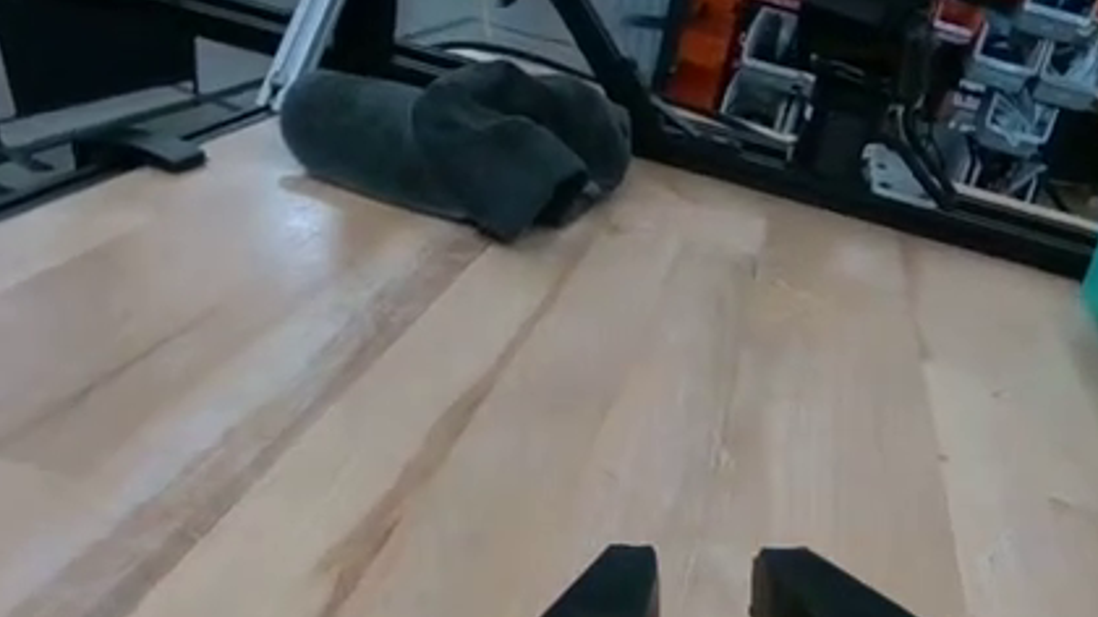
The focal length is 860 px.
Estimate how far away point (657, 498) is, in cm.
30.6
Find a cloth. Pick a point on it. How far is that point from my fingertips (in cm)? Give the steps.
Where the fingertips would meet: at (709, 570), depth ≈ 10.9 cm
Cloth: at (495, 150), depth ≈ 46.2 cm
Forward = object depth - fingertip depth = 46.2 - 10.9 = 35.3 cm
Right of the fingertips ≈ -8.2 cm
Down from the fingertips ≈ -16.7 cm
Distance = sqrt(forward^2 + right^2 + down^2) = sqrt(35.3^2 + (-8.2)^2 + (-16.7)^2) = 39.9 cm
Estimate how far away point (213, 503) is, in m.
0.259
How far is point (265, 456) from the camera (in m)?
0.280
